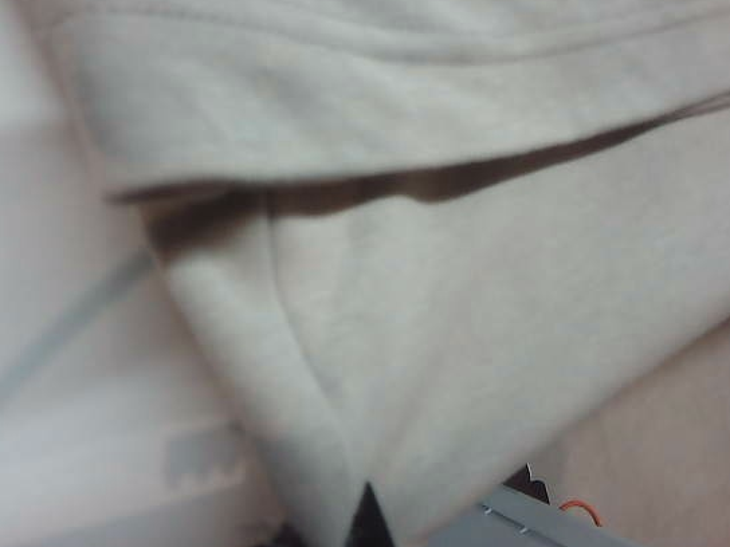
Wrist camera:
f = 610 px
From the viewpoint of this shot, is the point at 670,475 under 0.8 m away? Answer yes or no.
No.
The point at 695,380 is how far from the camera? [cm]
112.9
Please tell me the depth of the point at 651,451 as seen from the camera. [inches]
43.3
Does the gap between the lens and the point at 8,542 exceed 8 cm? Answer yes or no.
Yes.
